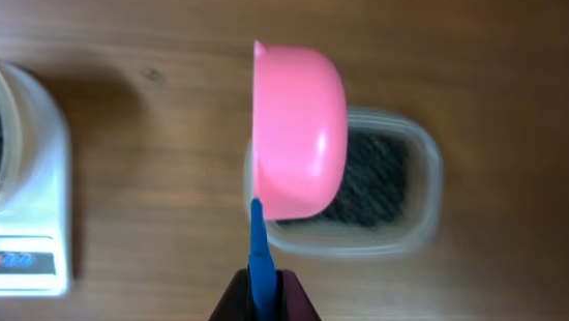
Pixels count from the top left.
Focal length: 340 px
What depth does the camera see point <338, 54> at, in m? roughly 0.346 meters
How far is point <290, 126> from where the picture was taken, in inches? roughly 4.6 inches
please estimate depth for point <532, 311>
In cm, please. roughly 40.3 centimeters
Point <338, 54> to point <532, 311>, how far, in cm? roughly 37.2 centimeters
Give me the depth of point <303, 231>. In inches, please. roughly 12.1 inches
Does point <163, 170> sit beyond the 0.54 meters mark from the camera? no
